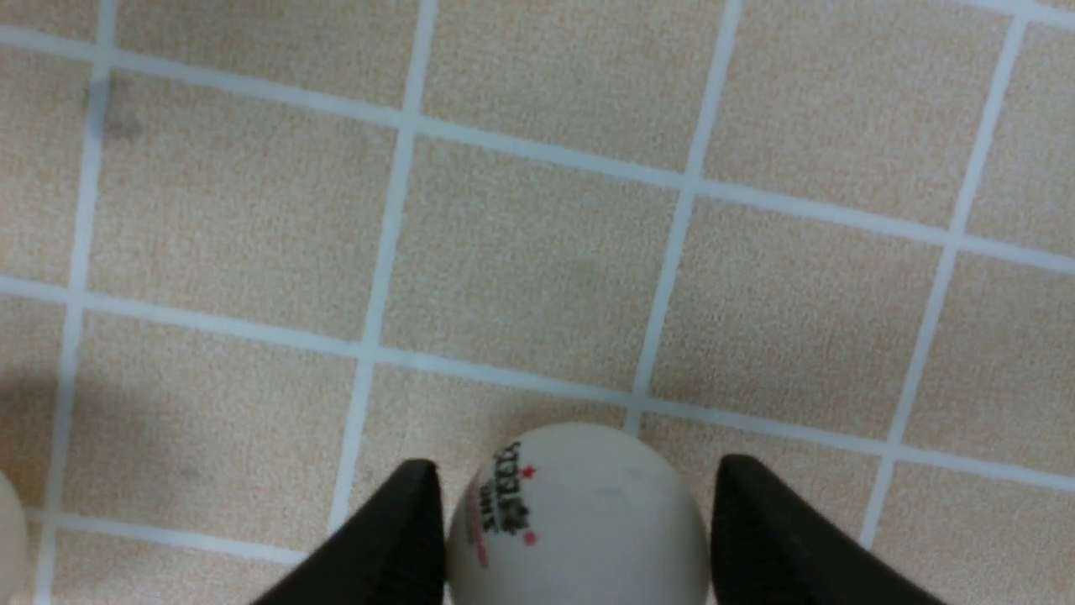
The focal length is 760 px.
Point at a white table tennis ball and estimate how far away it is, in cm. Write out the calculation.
Location: (576, 530)
Endpoints: (454, 514), (700, 514)
Size in pixels = 700 - 454 = 246 px
Physical size ~ 3.6 cm
Distance from the camera = focal length * physical size / size in pixels = 760 * 3.6 / 246 = 11.1 cm
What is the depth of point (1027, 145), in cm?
13.2
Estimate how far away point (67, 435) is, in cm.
12.9
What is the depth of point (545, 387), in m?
0.13
